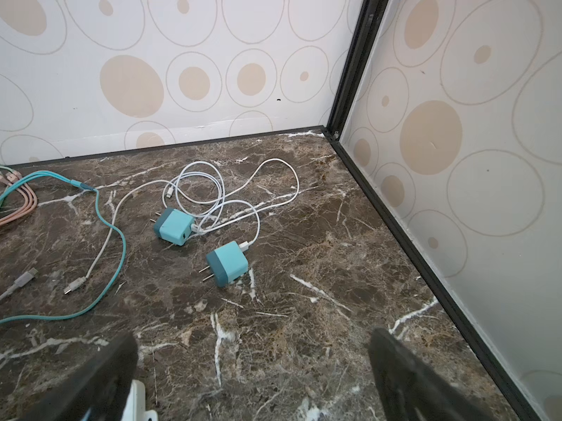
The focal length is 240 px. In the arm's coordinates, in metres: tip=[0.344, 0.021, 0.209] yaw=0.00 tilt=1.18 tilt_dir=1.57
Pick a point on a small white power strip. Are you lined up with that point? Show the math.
Small white power strip: at (135, 405)
Spot straight below the gripper: (250, 394)
Offset right in the picture ~ -0.104 m
Offset up in the picture ~ -0.009 m
Picture right, in the arm's axes = (cos(yaw), sin(yaw)) = (cos(0.00), sin(0.00)) = (1.000, 0.000)
Picture up, in the arm's axes = (-sin(yaw), cos(yaw)) = (0.000, 1.000)
Move = offset right * picture right + offset up * picture up = -0.104 * (1.000, 0.000) + (-0.009) * (0.000, 1.000) = (-0.104, -0.009) m
New position = tip + move = (0.344, 0.021) + (-0.104, -0.009) = (0.240, 0.012) m
Distance to move = sqrt((-0.104)**2 + (-0.009)**2) = 0.104 m
Lined up (within 0.02 m)? 0.104 >= 0.02, so no
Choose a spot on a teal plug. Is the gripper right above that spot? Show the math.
Teal plug: at (172, 230)
Spot straight below the gripper: (250, 394)
Offset right in the picture ~ -0.109 m
Offset up in the picture ~ 0.174 m
Picture right, in the arm's axes = (cos(yaw), sin(yaw)) = (cos(0.00), sin(0.00)) = (1.000, 0.000)
Picture up, in the arm's axes = (-sin(yaw), cos(yaw)) = (0.000, 1.000)
Move = offset right * picture right + offset up * picture up = -0.109 * (1.000, 0.000) + 0.174 * (0.000, 1.000) = (-0.109, 0.174) m
New position = tip + move = (0.344, 0.021) + (-0.109, 0.174) = (0.235, 0.195) m
Distance to move = sqrt((-0.109)**2 + 0.174**2) = 0.205 m
Lined up (within 0.02 m)? 0.205 >= 0.02, so no
